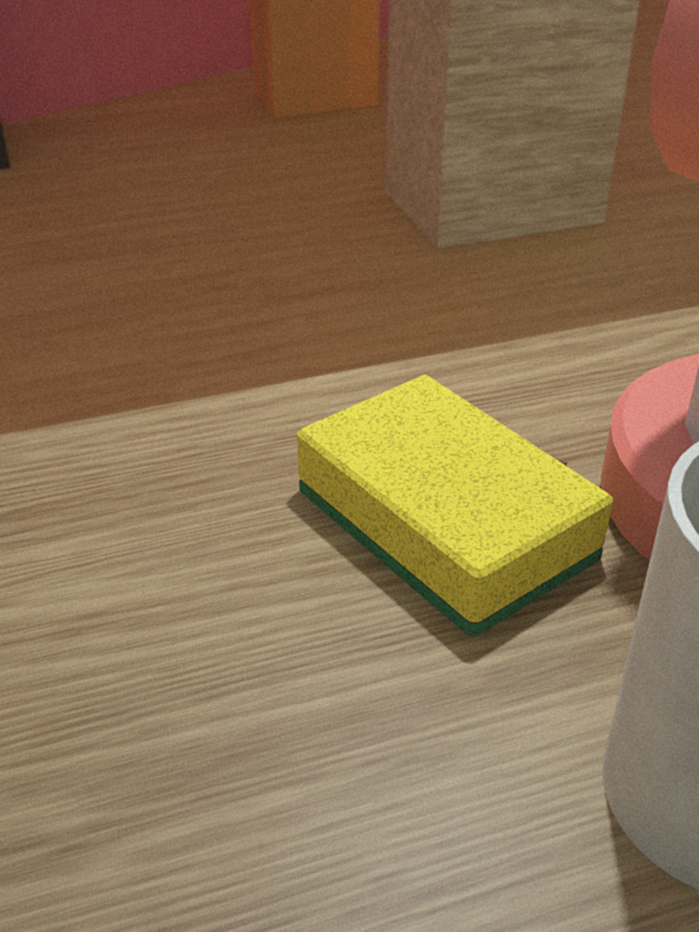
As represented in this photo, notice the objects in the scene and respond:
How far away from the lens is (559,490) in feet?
1.227

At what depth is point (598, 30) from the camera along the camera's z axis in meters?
2.177

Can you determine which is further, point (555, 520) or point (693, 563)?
point (555, 520)

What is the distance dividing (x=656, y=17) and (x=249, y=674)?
411.8 centimetres

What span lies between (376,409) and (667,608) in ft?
0.603

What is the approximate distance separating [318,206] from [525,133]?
0.550m

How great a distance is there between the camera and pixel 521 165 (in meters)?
2.306

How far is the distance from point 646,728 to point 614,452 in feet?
0.469

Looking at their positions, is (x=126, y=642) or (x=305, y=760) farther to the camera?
(x=126, y=642)

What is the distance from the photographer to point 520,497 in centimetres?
37.1

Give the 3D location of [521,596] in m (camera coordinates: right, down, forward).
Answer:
(0.060, 0.046, 0.367)

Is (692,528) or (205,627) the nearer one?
(692,528)

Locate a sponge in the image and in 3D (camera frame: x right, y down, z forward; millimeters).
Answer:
[452,501], at (36, 12, 369)

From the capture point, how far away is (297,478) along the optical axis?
0.429m

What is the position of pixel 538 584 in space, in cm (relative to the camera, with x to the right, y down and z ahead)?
(6.6, 4.2, 36.8)

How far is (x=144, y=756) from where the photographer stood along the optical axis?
32.1cm

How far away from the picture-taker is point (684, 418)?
402 mm

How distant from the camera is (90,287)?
2.228 m
